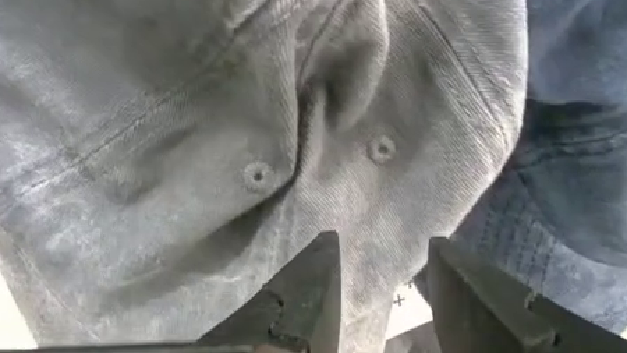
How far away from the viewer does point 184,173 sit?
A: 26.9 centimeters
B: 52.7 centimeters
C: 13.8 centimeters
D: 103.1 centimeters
C
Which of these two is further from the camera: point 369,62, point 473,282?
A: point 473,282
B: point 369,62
B
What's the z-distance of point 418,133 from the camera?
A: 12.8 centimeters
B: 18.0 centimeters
A
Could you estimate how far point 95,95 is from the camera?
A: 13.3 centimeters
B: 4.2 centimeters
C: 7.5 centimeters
A
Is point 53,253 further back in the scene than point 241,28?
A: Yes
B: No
A
